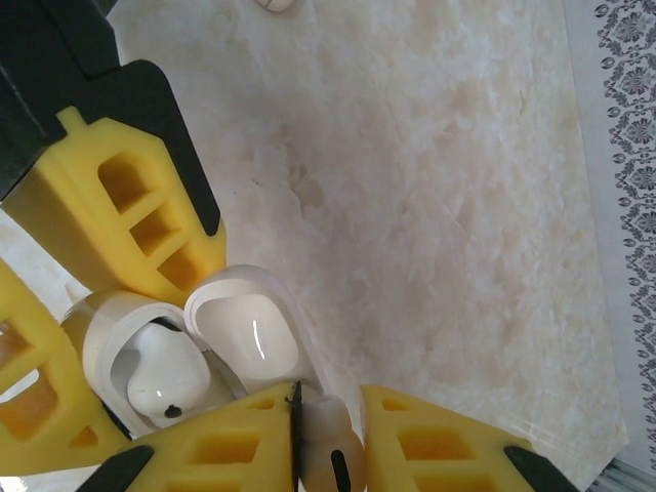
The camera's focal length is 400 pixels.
A string stretched from point [624, 104] to point [196, 326] would measure 0.603 m.
Measured from the camera, point [637, 258] is 0.551 m away.
In this photo, of point [484, 246] and point [629, 378], the more distant one is point [629, 378].
Of point [283, 211] and point [624, 104], the camera is closer to point [283, 211].
Along the camera's viewing axis, point [196, 326] is 0.082 m out.
